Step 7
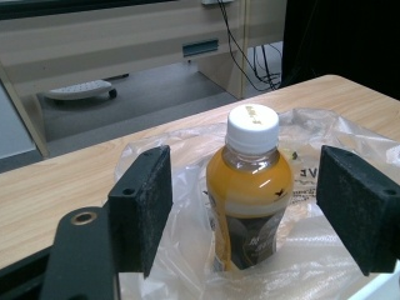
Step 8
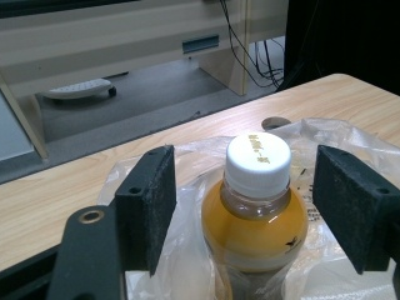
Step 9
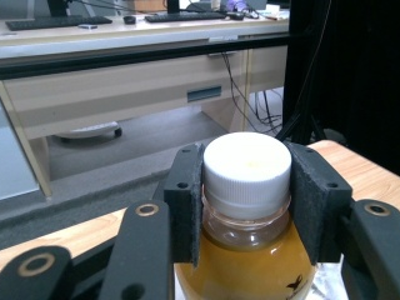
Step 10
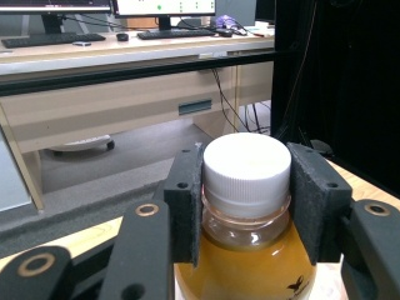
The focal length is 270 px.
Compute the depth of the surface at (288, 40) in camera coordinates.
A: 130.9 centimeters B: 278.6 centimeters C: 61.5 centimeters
A
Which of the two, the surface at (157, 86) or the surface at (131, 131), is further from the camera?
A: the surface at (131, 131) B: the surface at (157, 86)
A
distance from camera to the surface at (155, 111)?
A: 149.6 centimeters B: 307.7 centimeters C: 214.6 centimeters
A
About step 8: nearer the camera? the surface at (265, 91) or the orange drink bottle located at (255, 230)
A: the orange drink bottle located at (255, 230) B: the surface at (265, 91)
A
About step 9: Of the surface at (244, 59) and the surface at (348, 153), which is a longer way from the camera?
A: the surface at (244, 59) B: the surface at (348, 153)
A
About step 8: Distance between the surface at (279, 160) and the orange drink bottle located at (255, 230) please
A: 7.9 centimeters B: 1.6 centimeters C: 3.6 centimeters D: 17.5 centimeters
C
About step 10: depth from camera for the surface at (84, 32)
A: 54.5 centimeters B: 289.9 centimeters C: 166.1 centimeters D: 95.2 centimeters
C
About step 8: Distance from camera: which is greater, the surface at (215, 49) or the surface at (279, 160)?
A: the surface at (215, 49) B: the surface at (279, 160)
A
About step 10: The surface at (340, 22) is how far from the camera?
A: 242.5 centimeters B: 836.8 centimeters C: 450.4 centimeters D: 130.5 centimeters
D
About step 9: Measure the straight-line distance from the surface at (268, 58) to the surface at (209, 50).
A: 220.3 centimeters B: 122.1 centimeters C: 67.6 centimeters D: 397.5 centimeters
C
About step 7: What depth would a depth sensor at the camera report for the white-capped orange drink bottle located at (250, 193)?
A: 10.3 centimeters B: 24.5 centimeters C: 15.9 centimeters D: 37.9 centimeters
C
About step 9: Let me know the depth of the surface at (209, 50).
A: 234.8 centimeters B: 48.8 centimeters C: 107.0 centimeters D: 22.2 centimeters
C
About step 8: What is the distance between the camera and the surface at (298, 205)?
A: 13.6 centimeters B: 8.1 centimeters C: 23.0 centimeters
A
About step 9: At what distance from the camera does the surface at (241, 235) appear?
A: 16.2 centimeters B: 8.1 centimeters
B
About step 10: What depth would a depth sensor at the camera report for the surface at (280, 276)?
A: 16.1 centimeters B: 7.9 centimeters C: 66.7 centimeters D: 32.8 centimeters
B
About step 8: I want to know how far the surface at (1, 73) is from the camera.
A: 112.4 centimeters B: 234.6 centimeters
A
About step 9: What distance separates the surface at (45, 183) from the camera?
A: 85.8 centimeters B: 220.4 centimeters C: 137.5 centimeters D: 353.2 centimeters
C
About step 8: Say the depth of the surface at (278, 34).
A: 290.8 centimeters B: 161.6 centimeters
B
